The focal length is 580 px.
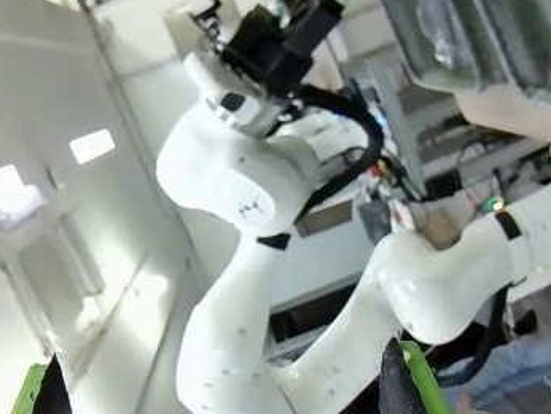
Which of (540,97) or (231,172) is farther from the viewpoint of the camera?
(231,172)

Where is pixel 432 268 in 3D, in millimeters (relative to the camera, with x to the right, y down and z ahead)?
(220, 84, 792)

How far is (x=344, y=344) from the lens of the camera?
0.88 metres

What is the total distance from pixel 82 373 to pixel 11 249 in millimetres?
766

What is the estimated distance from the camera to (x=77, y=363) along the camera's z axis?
2905 mm

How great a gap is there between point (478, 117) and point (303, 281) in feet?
15.56

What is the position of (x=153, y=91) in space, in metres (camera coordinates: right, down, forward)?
(-1.263, -1.217, 5.949)

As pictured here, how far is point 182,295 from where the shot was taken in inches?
210.22

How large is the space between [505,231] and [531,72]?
34.9 centimetres

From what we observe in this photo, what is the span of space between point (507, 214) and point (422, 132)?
1.65 metres

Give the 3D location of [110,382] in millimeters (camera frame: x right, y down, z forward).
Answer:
(-946, 1033, 3205)

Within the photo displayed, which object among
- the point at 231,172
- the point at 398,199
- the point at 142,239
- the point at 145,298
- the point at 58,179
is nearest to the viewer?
the point at 231,172

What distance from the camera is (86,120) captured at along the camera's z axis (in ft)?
16.02

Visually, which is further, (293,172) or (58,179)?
(58,179)

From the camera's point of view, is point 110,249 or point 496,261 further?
point 110,249

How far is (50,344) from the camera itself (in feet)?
8.69

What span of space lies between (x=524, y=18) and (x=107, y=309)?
3446 mm

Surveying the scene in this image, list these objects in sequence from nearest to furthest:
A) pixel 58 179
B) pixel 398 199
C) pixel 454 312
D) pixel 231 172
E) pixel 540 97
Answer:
pixel 540 97
pixel 231 172
pixel 454 312
pixel 398 199
pixel 58 179

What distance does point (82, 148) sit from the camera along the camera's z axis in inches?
176.55

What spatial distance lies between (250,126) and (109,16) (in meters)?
5.59

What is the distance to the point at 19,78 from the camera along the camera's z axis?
390.0cm

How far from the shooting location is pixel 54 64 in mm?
4723

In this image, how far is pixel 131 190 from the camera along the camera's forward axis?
5154mm
